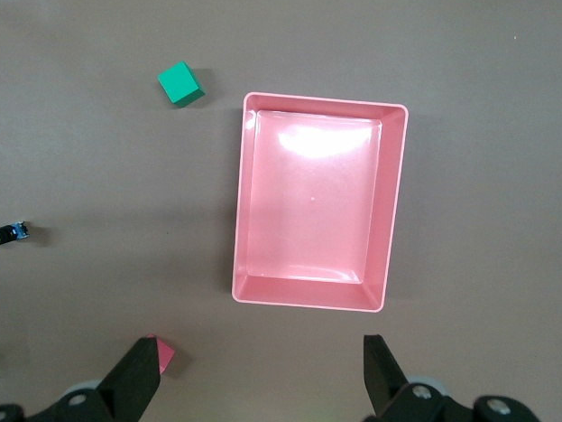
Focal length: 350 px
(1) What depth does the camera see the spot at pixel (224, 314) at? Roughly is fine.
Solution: 67 cm.
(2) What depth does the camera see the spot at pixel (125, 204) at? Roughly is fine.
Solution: 64 cm.
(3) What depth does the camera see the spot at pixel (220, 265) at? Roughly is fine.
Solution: 66 cm.
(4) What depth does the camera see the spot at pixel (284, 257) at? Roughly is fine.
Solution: 65 cm.
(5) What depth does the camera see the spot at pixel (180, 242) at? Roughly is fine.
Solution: 65 cm.
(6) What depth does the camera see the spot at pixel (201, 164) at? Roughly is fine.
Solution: 63 cm.
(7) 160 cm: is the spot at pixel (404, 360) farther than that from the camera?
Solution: No.
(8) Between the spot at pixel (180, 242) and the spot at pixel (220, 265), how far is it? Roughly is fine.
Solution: 8 cm.
